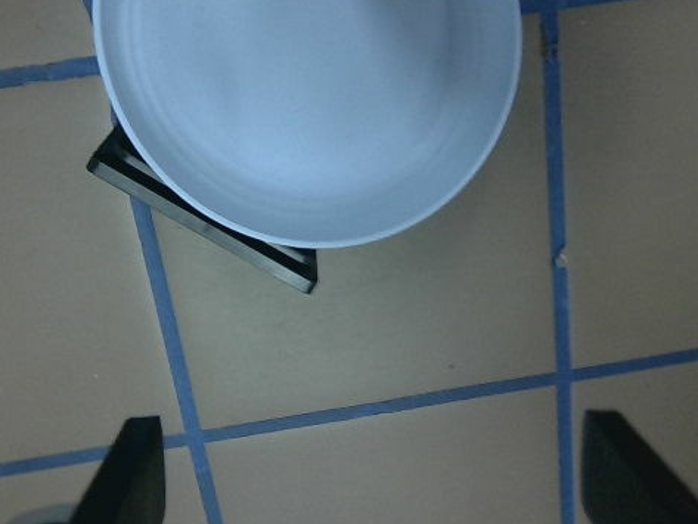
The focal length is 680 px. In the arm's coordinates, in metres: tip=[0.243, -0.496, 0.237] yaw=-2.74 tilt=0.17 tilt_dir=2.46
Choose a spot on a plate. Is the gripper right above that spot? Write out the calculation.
Plate: at (307, 6)
Spot straight below the gripper: (309, 202)
Offset right in the image ≈ 0.004 m
Offset up in the image ≈ 0.095 m
Image right, in the arm's axes = (cos(yaw), sin(yaw)) = (cos(-2.74), sin(-2.74)) = (-0.920, -0.391)
Image up, in the arm's axes = (-sin(yaw), cos(yaw)) = (0.391, -0.920)
Move = offset right × image right + offset up × image up = 0.004 × (-0.920, -0.391) + 0.095 × (0.391, -0.920) = (0.033, -0.089) m
Goal = tip + move = (0.243, -0.496) + (0.033, -0.089) = (0.276, -0.585) m
Length of the move = √(0.033² + (-0.089)²) = 0.095 m
Lined up (within 0.02 m)? 0.095 ≥ 0.02, so no
